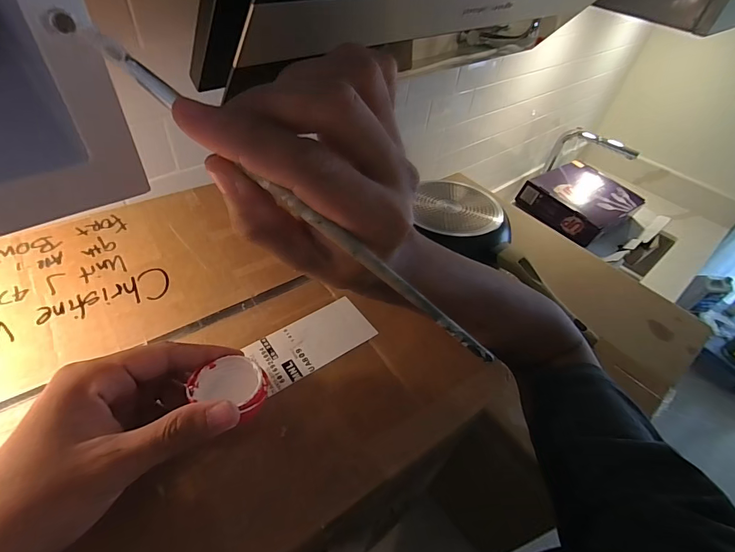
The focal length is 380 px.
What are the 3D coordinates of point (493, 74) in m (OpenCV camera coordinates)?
(0.282, -0.451, 0.850)

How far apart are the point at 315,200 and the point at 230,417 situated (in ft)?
0.43

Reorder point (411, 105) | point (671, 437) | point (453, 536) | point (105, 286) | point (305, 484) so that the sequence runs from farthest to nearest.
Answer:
point (671, 437)
point (411, 105)
point (453, 536)
point (105, 286)
point (305, 484)

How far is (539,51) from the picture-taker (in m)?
0.90

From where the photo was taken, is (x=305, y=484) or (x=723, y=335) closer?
(x=305, y=484)

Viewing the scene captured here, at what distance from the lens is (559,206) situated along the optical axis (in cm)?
79.5

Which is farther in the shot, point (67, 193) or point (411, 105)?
point (411, 105)

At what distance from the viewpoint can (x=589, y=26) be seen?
97.0 cm

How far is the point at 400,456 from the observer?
25.9 centimetres

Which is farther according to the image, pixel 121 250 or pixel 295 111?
pixel 121 250

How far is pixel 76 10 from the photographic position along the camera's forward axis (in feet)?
0.42

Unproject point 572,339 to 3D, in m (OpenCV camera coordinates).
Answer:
(0.187, 0.058, 0.348)

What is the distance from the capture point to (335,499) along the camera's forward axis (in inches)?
9.31

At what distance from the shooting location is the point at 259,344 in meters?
0.31

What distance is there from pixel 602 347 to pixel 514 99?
0.70 meters

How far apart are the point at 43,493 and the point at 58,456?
0.60 inches

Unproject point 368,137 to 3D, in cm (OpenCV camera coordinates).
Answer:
(0.1, -5.5, 15.0)

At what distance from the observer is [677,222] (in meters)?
1.26

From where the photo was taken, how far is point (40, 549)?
6.81 inches

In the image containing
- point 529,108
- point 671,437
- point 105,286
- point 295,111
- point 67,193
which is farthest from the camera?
point 671,437

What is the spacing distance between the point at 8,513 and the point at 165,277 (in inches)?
8.36

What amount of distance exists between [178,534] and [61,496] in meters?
0.07

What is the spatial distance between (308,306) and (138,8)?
1.185ft
